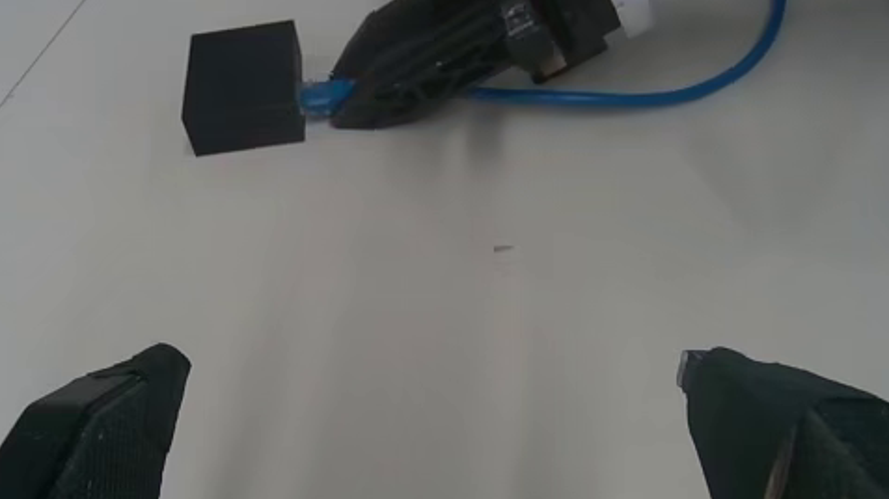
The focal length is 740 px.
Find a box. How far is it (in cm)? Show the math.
Location: (246, 86)
Endpoints: (184, 97), (300, 80)
Size in the image = √((300 - 184)² + (97 - 80)²) = 117 px
Real size ≈ 4.6 cm
Distance = focal length × real size / size in the image = 740 × 4.6 / 117 = 29.1 cm
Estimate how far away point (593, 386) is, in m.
0.208
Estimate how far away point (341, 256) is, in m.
0.243
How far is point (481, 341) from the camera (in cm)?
22.0
